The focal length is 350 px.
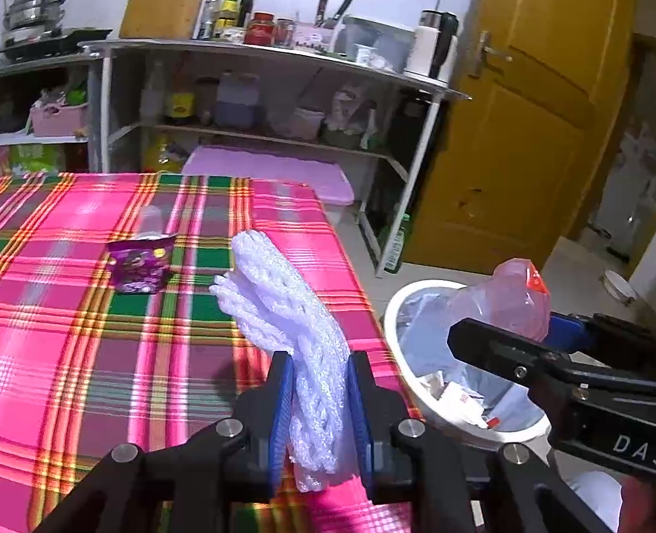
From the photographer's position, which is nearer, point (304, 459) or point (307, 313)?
point (304, 459)

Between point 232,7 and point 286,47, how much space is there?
0.278 m

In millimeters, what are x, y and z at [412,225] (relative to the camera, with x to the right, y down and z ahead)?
(329, -159, 1314)

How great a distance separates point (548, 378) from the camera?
99 millimetres

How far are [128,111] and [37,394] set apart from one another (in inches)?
46.02

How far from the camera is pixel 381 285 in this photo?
127.1 cm

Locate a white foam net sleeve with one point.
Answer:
[287,322]

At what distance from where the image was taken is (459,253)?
1.416 metres

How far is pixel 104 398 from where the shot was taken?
190 millimetres

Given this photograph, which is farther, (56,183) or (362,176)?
(362,176)

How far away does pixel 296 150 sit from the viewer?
4.229 feet

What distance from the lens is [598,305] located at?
1585 millimetres

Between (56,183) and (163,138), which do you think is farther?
(163,138)

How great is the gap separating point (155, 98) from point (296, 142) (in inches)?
22.17

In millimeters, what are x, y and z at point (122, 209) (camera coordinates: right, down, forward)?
(-264, -74, 385)

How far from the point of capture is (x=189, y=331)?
262mm

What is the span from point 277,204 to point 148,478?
43.8 cm

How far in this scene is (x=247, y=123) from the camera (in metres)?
1.179
